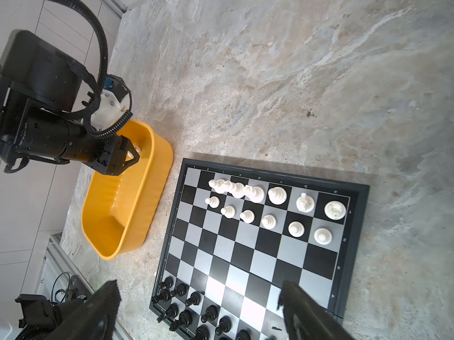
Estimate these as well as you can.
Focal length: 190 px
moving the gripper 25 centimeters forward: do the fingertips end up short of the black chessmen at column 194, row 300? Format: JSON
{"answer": false}

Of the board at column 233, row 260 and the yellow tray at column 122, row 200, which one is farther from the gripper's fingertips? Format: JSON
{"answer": "yellow tray"}

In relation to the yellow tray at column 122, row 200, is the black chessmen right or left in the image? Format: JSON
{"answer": "right"}

